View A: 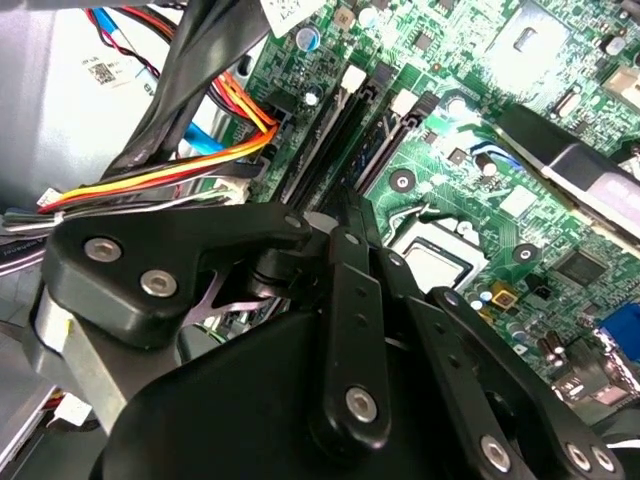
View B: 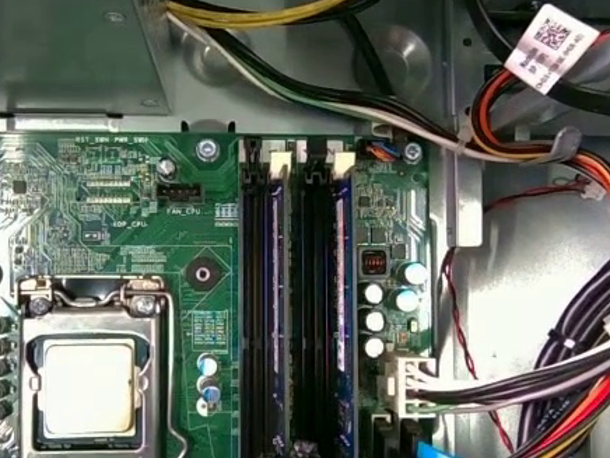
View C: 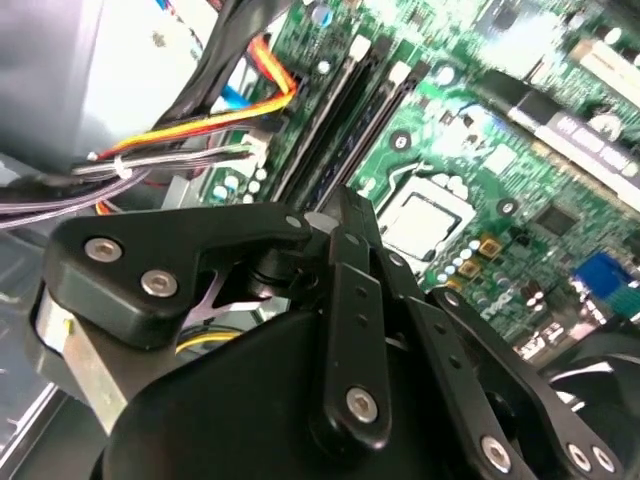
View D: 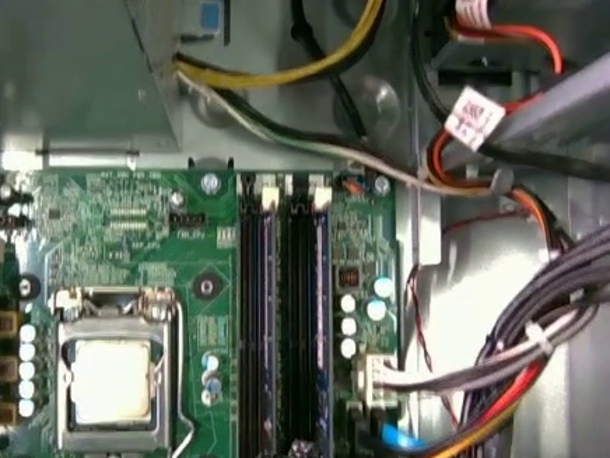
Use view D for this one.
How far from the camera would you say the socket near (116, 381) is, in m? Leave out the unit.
0.214
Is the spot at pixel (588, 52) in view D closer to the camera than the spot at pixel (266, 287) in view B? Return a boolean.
false
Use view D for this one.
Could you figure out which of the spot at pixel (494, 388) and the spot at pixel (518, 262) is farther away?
spot at pixel (518, 262)
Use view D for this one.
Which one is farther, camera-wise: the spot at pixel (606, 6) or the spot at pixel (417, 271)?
spot at pixel (417, 271)
